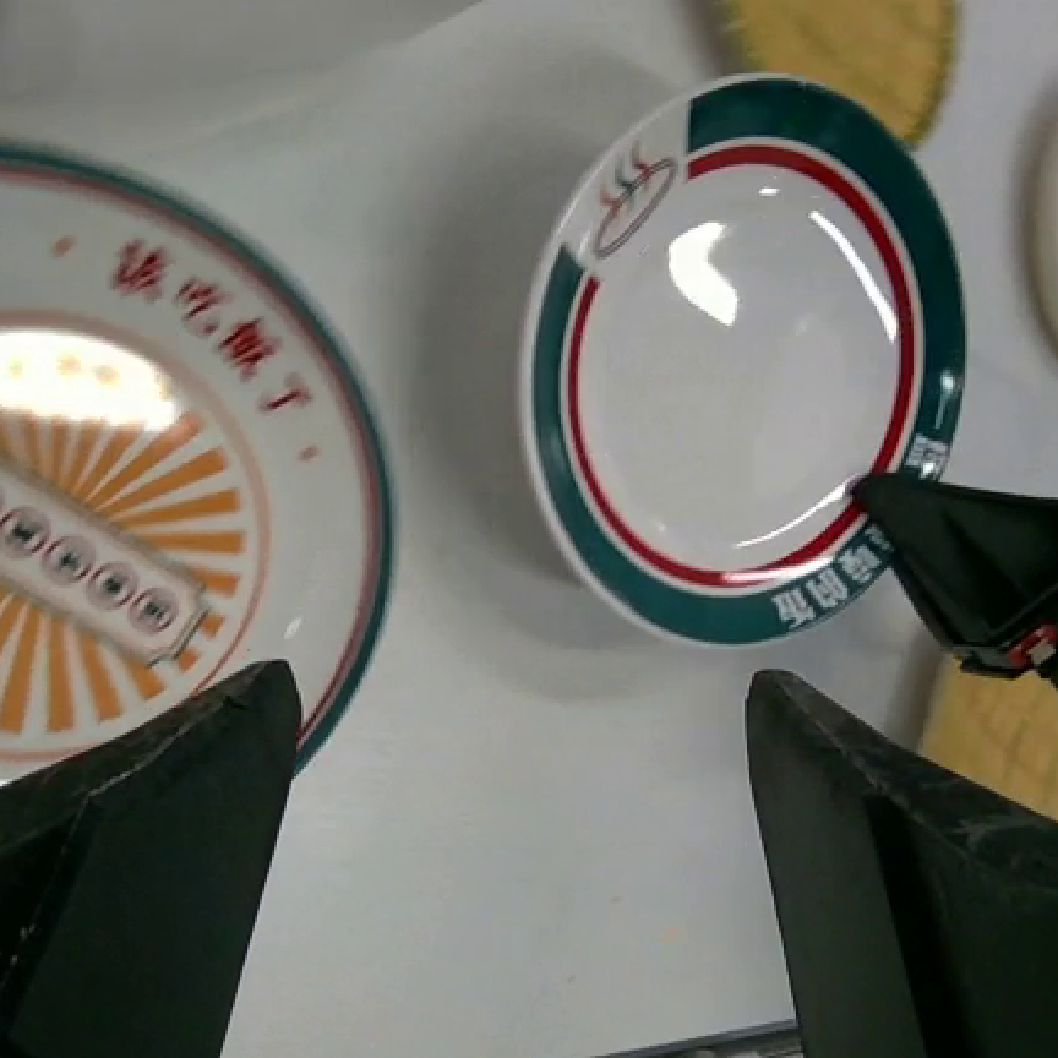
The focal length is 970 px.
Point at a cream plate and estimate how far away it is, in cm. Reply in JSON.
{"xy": [743, 344], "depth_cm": 36.2}
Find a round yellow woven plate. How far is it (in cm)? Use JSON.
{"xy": [873, 42], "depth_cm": 46.0}
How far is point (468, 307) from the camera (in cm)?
35.0
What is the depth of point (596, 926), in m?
0.410
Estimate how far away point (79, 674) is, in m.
0.276
